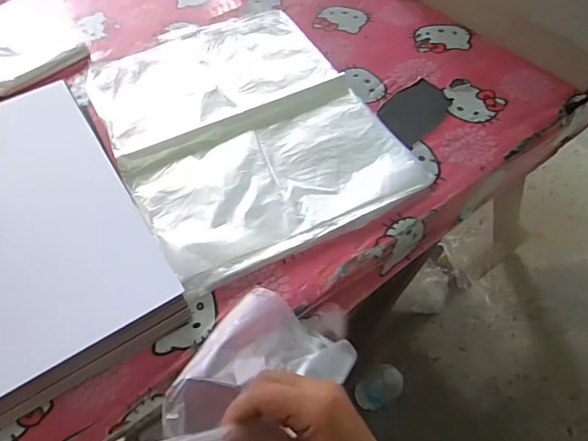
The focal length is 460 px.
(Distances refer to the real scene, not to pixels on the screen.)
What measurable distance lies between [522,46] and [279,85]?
1.199 ft

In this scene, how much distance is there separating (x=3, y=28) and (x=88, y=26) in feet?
0.461

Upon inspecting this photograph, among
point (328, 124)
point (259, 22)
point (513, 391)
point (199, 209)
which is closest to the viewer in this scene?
point (199, 209)

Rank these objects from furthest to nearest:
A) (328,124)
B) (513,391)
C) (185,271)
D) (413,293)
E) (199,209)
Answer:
(513,391) → (413,293) → (328,124) → (199,209) → (185,271)

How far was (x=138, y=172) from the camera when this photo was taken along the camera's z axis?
0.560 meters

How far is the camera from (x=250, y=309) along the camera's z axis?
0.390 metres

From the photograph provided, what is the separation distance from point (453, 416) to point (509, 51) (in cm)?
98.2

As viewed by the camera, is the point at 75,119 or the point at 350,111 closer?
the point at 75,119

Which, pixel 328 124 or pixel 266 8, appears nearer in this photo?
pixel 328 124

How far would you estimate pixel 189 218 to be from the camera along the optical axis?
0.518 metres

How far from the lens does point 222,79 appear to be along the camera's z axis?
660 millimetres

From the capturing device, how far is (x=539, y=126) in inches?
23.33

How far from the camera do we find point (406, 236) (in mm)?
512

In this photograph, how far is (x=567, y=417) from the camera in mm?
1211

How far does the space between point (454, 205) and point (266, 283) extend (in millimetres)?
253

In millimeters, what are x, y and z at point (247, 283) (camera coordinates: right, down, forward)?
(-49, 66, 472)

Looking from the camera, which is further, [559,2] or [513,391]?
[513,391]

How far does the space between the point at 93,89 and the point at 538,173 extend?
1.677m

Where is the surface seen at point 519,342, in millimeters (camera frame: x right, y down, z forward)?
(657, 355, 1384)

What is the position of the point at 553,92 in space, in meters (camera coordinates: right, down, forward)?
(0.345, -0.171, 0.637)

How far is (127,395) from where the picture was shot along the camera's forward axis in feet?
1.375

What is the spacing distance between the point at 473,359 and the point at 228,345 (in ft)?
3.751

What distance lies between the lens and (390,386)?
41.51 inches
